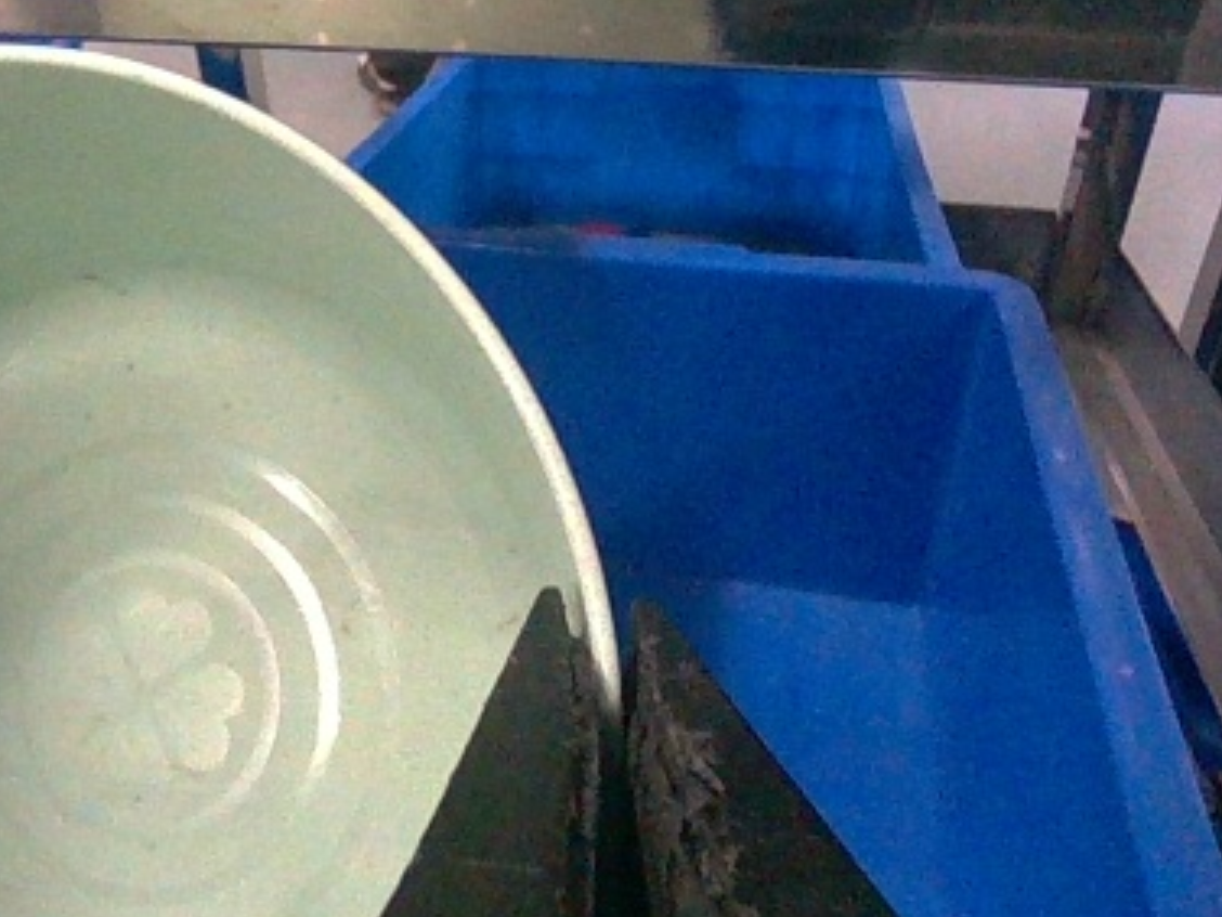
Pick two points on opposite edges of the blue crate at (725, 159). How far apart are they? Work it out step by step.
Real size ~ 32.1 cm
Edge pixels: (373, 138), (925, 172)
Size in pixels = sqrt((925 - 373)**2 + (172 - 138)**2) = 553 px
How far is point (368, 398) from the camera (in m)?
0.132
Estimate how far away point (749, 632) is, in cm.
59.5
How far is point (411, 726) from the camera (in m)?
0.133
